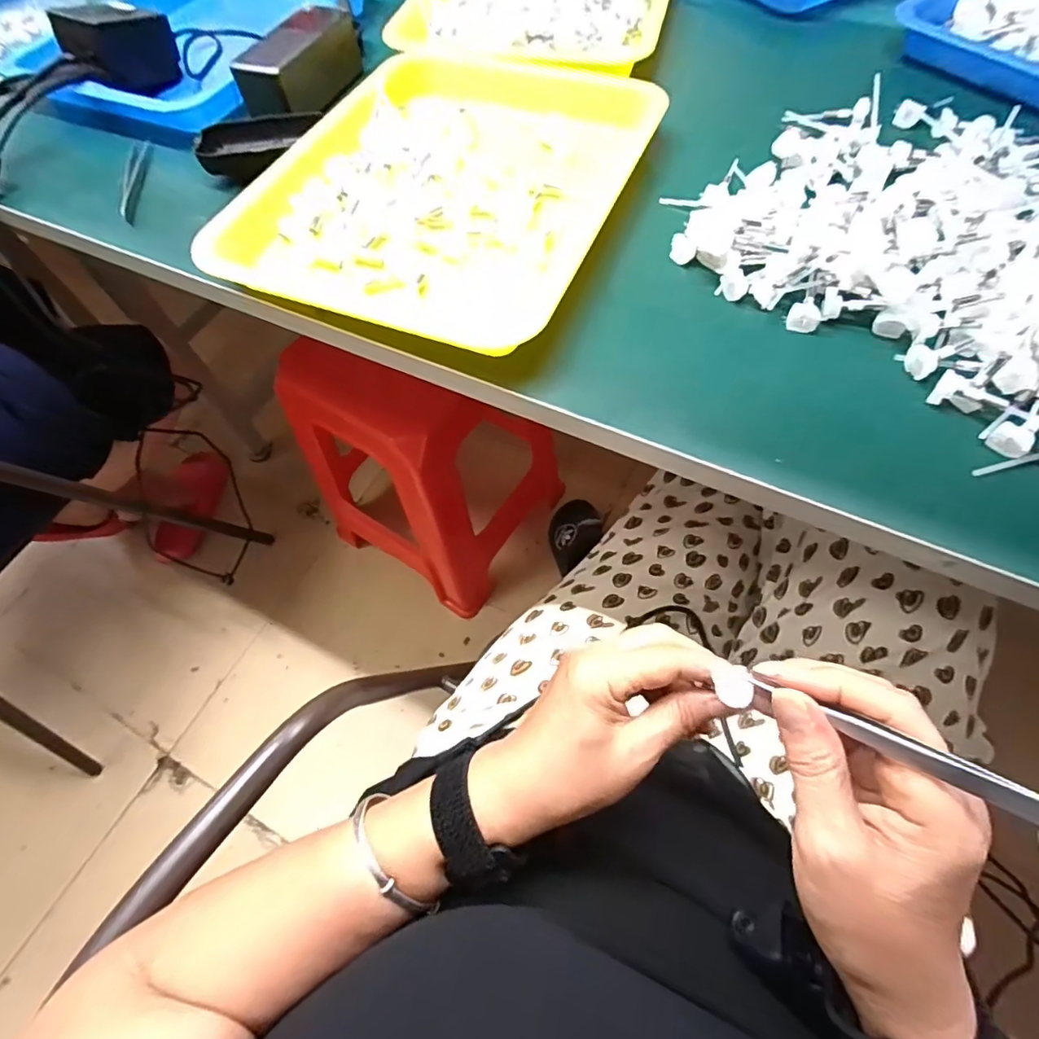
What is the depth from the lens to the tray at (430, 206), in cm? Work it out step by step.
Opposite edges: (193, 259), (668, 99)
Physical size across the line of sight: about 39.2 cm
Size in pixels = sqrt((668 - 193)^2 + (259 - 99)^2) = 501 px
Focal length: about 530 px
Distance = focal length * physical size / size in pixels = 530 * 39.2 / 501 = 41.5 cm
